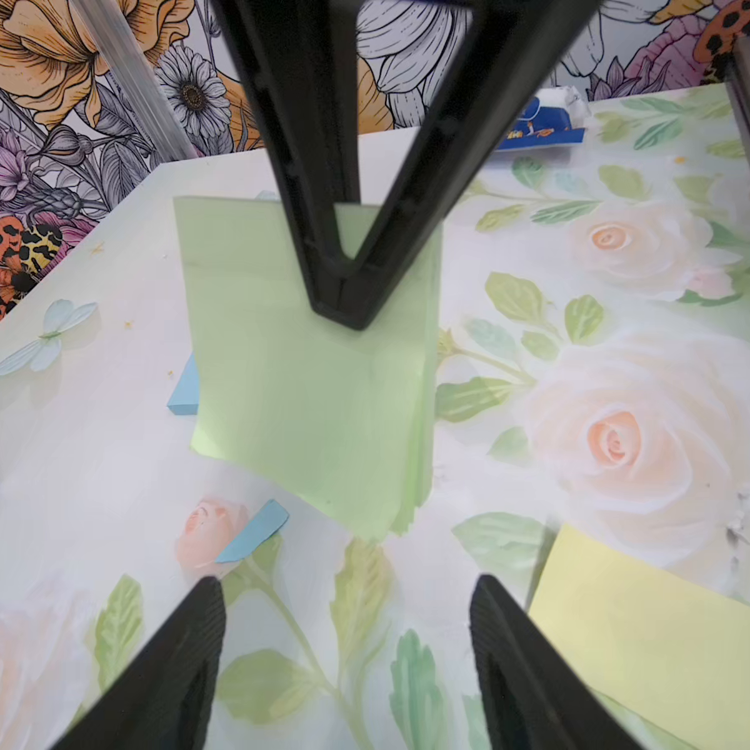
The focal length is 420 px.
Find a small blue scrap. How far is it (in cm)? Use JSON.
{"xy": [183, 402], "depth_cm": 30.9}
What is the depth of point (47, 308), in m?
0.485
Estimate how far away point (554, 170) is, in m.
0.364
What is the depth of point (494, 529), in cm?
20.6
